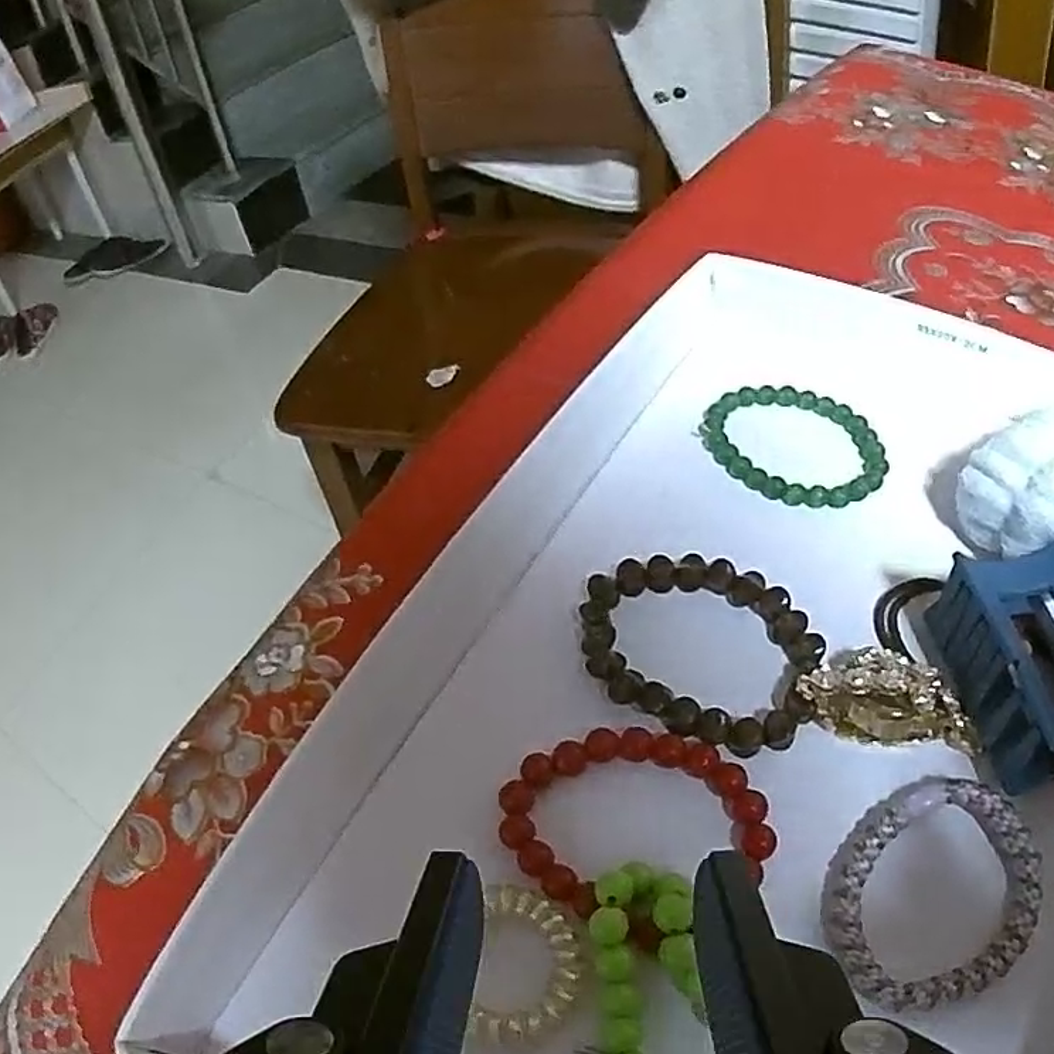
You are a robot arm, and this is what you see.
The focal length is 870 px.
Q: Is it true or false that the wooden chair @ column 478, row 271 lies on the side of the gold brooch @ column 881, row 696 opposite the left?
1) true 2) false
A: 2)
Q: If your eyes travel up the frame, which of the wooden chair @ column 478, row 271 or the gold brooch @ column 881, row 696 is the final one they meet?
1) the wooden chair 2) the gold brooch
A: 1)
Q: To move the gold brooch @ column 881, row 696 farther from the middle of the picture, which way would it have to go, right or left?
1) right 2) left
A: 1)
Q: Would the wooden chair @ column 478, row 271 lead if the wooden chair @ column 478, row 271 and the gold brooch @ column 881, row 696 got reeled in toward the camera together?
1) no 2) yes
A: 1)
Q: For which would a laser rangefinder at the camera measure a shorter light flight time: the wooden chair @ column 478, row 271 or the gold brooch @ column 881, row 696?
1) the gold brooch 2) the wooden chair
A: 1)
